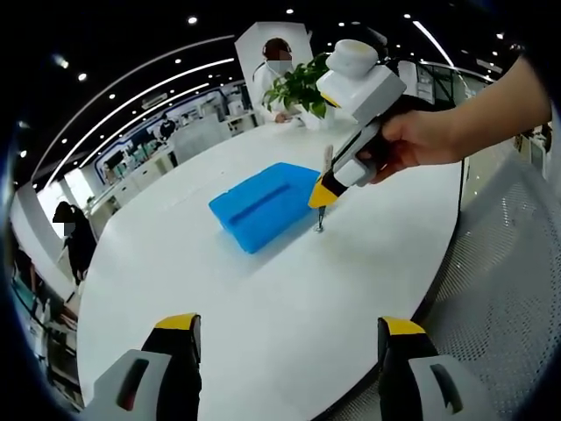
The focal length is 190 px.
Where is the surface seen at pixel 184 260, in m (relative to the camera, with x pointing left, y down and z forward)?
(0.190, 0.062, 0.288)

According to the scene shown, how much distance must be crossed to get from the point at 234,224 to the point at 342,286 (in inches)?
8.36

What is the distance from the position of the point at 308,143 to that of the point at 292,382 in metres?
0.62

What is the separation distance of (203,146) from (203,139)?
0.222 ft

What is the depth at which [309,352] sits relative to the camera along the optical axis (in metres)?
0.15

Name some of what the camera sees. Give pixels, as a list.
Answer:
- tweezers (321, 215)

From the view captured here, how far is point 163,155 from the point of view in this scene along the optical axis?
1.89 metres

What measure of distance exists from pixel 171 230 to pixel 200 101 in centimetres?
492.5

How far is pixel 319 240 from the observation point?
257 mm

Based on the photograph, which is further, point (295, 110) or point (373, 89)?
point (295, 110)

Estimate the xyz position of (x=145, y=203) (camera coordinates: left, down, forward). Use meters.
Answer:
(0.609, -0.094, 0.594)

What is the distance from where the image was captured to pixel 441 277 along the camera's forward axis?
16.4 cm

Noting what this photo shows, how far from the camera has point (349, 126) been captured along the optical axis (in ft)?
2.18

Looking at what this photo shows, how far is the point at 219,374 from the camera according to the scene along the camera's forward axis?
142mm

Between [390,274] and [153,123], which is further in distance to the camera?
[153,123]

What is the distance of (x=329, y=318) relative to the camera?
17.3cm

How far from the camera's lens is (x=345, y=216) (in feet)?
0.93

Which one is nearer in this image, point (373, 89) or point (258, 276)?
point (373, 89)
